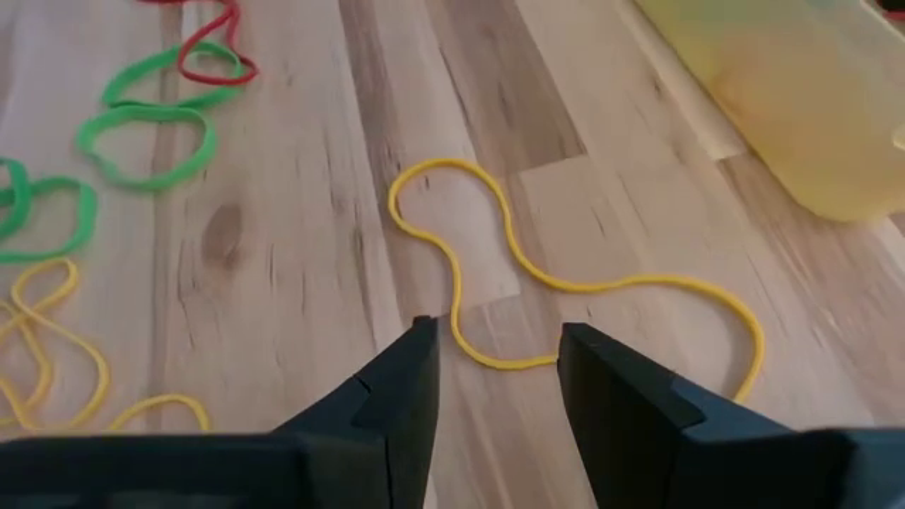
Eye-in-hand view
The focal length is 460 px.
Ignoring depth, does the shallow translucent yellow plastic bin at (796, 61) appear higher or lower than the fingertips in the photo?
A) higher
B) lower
A
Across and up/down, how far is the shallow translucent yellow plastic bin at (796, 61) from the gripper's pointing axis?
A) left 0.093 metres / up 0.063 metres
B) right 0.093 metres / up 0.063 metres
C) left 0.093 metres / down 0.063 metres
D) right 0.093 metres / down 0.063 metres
B
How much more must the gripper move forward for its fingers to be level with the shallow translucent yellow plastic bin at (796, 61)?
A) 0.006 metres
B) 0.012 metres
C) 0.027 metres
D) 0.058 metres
D
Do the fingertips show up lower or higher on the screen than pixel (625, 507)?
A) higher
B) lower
A
